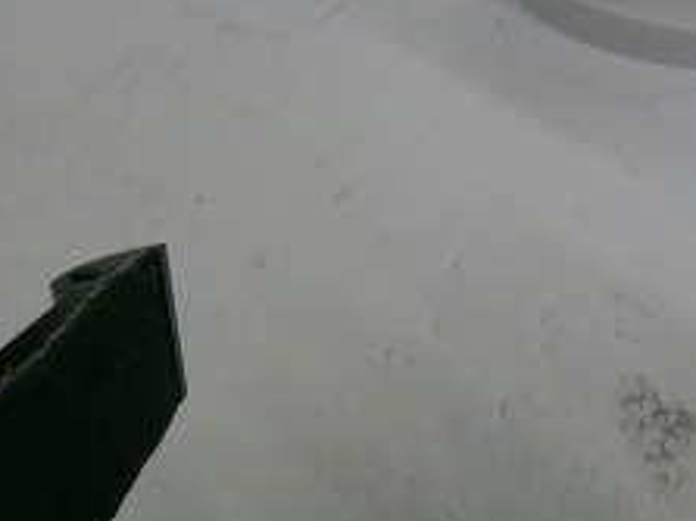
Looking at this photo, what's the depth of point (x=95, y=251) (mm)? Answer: ~210 millimeters.
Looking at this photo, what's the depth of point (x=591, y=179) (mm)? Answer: ~192 millimeters.
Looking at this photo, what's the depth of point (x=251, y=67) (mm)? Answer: ~241 millimeters.
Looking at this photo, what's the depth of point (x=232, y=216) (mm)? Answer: ~208 millimeters.
